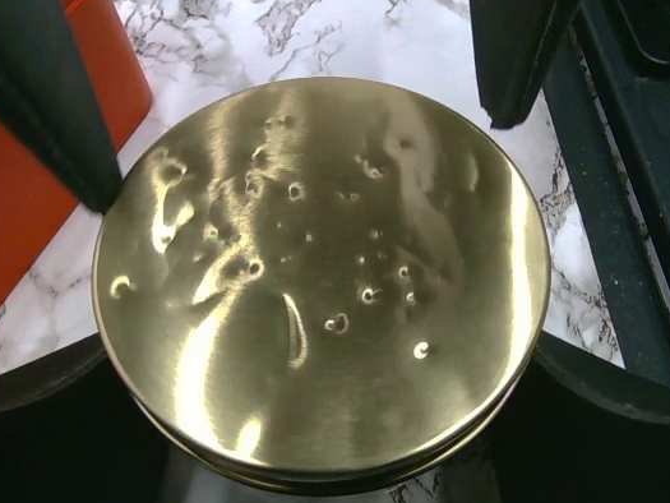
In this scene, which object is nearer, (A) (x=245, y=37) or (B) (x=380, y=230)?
(B) (x=380, y=230)

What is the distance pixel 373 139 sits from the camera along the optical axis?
0.100m

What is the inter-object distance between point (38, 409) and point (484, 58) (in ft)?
0.344

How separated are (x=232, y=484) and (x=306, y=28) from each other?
7.51 inches

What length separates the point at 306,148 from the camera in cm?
9.9

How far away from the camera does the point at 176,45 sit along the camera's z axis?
0.736 feet

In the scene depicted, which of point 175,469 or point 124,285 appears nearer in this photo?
point 124,285

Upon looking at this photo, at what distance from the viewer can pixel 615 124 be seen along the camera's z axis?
0.667ft

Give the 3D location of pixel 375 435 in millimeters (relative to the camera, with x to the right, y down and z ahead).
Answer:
(6, 27, 73)

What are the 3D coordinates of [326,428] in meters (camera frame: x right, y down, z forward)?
(-0.001, 0.026, 0.073)

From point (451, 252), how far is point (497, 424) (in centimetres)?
5.9

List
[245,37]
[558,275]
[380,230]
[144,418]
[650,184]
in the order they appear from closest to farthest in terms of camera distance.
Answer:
[380,230]
[144,418]
[558,275]
[650,184]
[245,37]

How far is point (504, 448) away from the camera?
0.116m

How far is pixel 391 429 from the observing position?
0.239 ft

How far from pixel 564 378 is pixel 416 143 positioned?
0.167ft

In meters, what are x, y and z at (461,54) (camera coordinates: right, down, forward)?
(0.056, -0.088, 0.217)

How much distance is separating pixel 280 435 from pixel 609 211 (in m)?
0.172

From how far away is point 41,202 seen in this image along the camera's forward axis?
163mm

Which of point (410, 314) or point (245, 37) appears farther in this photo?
point (245, 37)

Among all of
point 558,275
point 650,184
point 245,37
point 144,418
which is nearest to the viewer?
point 144,418

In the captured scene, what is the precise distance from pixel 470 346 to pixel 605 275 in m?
0.125

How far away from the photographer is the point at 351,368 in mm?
78

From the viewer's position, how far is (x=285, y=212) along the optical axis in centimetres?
9.2
